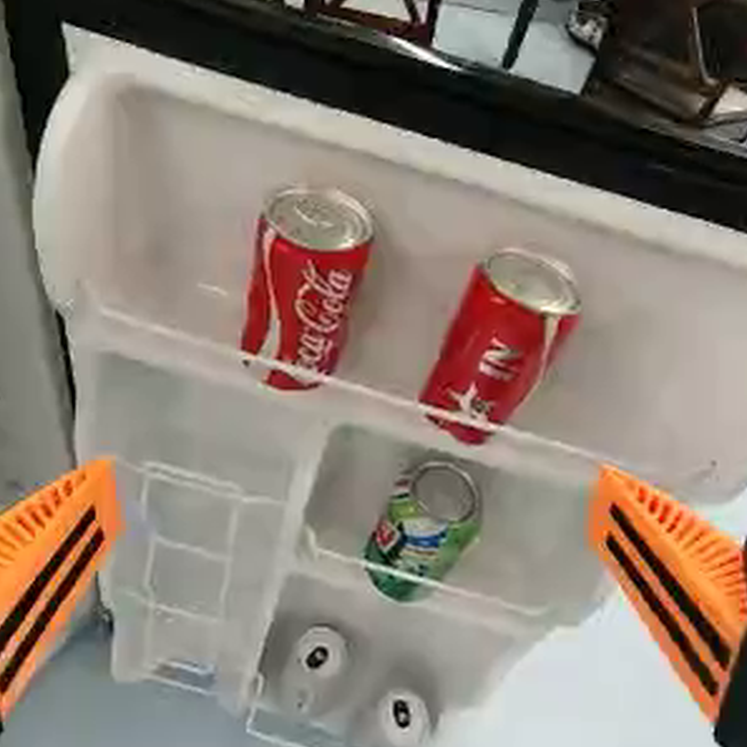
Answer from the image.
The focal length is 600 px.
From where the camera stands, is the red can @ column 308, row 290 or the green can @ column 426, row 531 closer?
red can

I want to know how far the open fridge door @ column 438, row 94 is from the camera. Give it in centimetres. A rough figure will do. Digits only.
28

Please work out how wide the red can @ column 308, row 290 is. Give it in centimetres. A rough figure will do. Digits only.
5

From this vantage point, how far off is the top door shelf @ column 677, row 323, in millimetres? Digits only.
333

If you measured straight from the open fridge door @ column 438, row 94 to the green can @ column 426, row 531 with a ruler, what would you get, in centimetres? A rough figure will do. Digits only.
28

